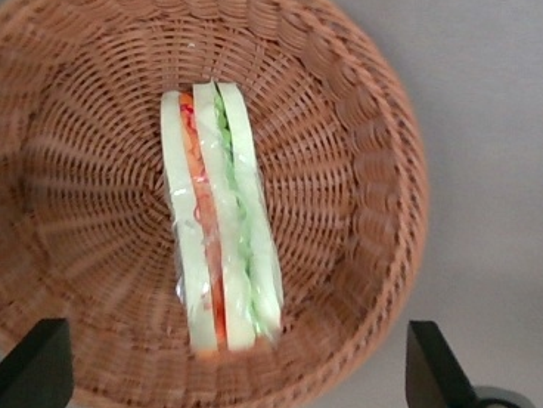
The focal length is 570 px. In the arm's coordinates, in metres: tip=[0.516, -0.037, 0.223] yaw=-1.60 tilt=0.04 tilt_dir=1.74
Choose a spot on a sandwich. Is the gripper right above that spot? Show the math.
Sandwich: at (227, 256)
Going straight down, the gripper lands at: (278, 172)
Gap right in the picture ≈ -0.021 m
Gap up in the picture ≈ -0.025 m
Picture right, in the arm's axes = (cos(yaw), sin(yaw)) = (cos(-1.60), sin(-1.60)) = (-0.029, -1.000)
Picture up, in the arm's axes = (-sin(yaw), cos(yaw)) = (1.000, -0.029)
Move = gap right * picture right + gap up * picture up = -0.021 * (-0.029, -1.000) + (-0.025) * (1.000, -0.029) = (-0.024, 0.022) m
Goal = tip + move = (0.516, -0.037) + (-0.024, 0.022) = (0.492, -0.015) m
Distance to move = sqrt((-0.024)^2 + 0.022^2) = 0.033 m
Lined up (within 0.02 m)? 0.033 >= 0.02, so no
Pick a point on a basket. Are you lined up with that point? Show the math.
Basket: at (50, 215)
Going straight down, the gripper lands at: (278, 172)
Gap right in the picture ≈ -0.152 m
Gap up in the picture ≈ -0.029 m
Picture right, in the arm's axes = (cos(yaw), sin(yaw)) = (cos(-1.60), sin(-1.60)) = (-0.029, -1.000)
Picture up, in the arm's axes = (-sin(yaw), cos(yaw)) = (1.000, -0.029)
Move = gap right * picture right + gap up * picture up = -0.152 * (-0.029, -1.000) + (-0.029) * (1.000, -0.029) = (-0.025, 0.153) m
Goal = tip + move = (0.516, -0.037) + (-0.025, 0.153) = (0.491, 0.116) m
Distance to move = sqrt((-0.025)^2 + 0.153^2) = 0.155 m
Lined up (within 0.02 m)? 0.155 >= 0.02, so no
